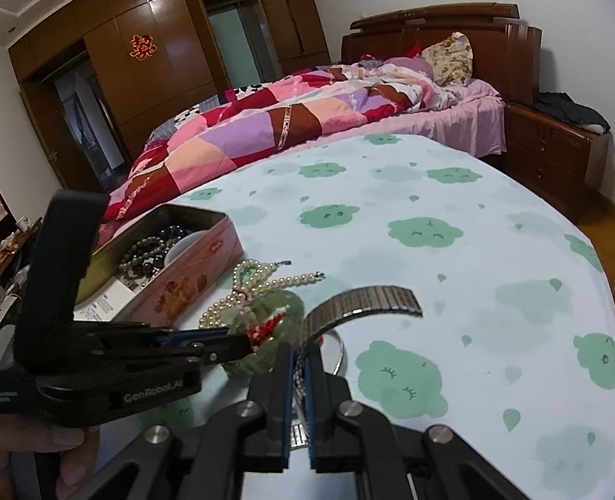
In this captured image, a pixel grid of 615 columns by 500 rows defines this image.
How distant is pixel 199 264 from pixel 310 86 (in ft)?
4.243

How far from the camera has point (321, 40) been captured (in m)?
2.932

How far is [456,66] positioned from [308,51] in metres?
2.330

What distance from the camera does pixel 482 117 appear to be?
1.120m

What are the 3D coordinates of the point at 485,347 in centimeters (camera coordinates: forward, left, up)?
(15.5, -11.5, -5.9)

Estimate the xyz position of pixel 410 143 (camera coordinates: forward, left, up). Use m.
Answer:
(0.420, -0.162, 0.169)

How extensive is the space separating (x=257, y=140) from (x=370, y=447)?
101.1 centimetres

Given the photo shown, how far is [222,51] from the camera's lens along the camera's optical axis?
10.420 feet

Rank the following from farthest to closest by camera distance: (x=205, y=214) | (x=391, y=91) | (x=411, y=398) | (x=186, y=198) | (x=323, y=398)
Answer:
1. (x=391, y=91)
2. (x=186, y=198)
3. (x=205, y=214)
4. (x=411, y=398)
5. (x=323, y=398)

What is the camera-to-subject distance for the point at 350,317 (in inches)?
3.90

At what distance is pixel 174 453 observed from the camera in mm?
56

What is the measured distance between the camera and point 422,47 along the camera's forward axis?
58.17 inches

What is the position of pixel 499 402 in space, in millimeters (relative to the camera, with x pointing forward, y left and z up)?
(123, -111, -83)

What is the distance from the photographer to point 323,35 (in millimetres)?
2904

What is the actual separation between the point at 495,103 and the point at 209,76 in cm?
284.0

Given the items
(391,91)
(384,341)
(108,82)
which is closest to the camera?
(384,341)

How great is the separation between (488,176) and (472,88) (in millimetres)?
1368

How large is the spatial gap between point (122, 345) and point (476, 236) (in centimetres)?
29.8

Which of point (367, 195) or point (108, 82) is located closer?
point (367, 195)

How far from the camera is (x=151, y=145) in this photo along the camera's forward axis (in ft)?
5.020

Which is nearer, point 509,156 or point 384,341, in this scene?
point 384,341

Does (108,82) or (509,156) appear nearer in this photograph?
(509,156)

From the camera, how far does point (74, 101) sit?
2.878 meters
